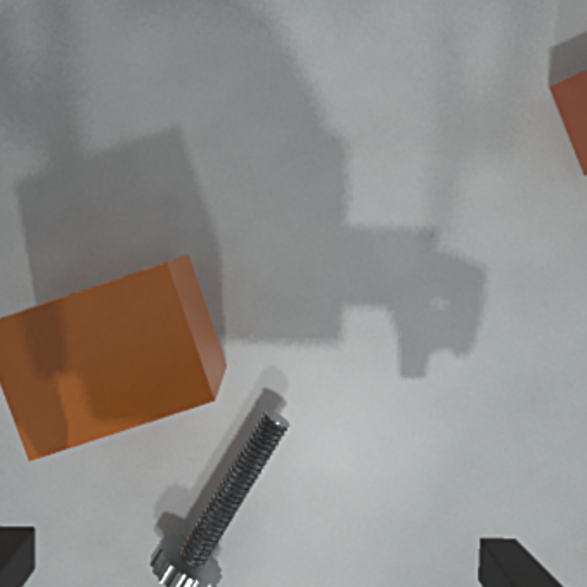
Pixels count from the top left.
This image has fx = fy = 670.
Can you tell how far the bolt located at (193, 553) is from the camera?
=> 0.22 m
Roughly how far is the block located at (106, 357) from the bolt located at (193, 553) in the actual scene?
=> 0.08 m
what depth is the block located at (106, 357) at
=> 0.18 m
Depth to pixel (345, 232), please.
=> 0.23 m
